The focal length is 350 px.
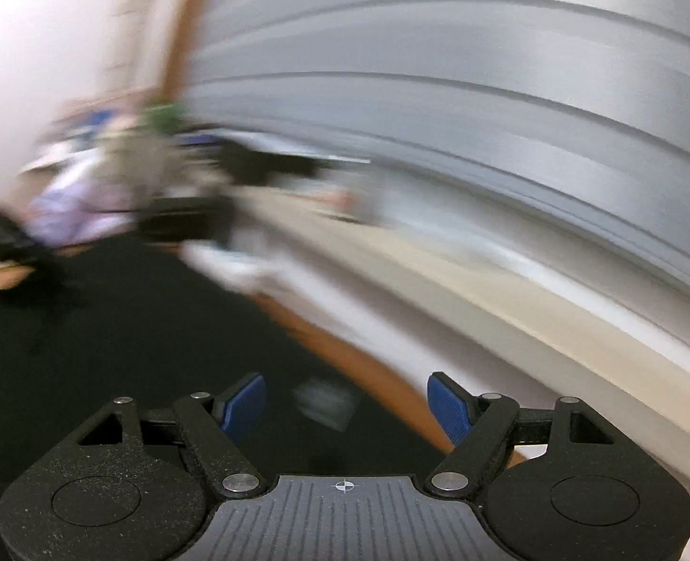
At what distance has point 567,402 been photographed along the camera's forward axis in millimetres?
80

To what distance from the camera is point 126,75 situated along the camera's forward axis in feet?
3.06

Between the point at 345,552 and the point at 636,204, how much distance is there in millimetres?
328

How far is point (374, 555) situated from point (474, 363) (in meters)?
0.28

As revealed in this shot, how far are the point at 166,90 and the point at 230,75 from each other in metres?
0.34

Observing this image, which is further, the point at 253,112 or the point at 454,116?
the point at 253,112

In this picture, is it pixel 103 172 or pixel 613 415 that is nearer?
pixel 613 415

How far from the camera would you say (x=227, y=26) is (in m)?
0.63

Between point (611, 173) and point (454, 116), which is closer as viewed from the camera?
point (611, 173)

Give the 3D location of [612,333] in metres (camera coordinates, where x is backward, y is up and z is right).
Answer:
(-0.240, -0.043, 0.230)

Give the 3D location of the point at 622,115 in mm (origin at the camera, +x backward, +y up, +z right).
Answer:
(-217, 148, 244)

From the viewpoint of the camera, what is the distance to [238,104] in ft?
2.00

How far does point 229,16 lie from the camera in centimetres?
62.1

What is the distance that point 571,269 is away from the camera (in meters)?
0.28

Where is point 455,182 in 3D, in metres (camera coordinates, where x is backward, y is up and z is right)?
(-0.354, 0.103, 0.116)

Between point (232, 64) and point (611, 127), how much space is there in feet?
2.25

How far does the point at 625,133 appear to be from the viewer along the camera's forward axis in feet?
0.72

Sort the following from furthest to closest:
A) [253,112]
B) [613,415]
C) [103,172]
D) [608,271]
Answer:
[253,112]
[103,172]
[608,271]
[613,415]

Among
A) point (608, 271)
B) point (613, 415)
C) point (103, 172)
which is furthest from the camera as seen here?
point (103, 172)

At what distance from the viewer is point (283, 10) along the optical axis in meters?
0.49

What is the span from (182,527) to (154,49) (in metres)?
1.33

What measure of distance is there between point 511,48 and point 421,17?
123 mm

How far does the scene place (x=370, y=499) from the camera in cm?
5.1
